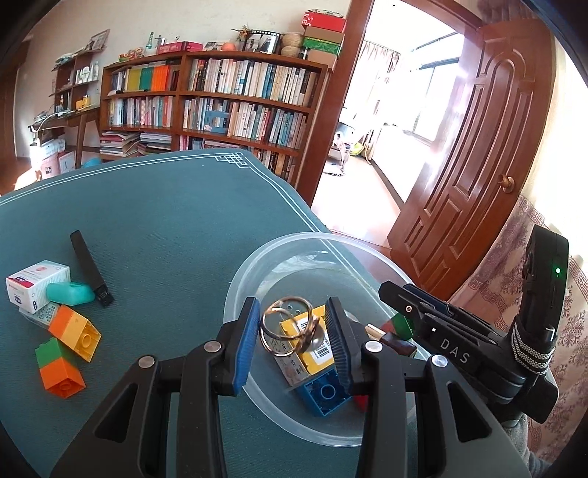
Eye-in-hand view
[INFO] greater camera distance (the yellow box at pixel column 312, row 343, the surface at column 149, row 301): surface at column 149, row 301
[INFO] greater camera distance (the surface at column 245, row 221, the blue brick at pixel column 323, row 393): surface at column 245, row 221
[INFO] greater camera distance (the surface at column 308, row 212, the surface at column 175, row 257): surface at column 308, row 212
[INFO] greater camera distance (the surface at column 358, row 291, the surface at column 429, row 93): surface at column 429, row 93
[INFO] depth of the surface at column 363, row 265 (centimeters): 27.4
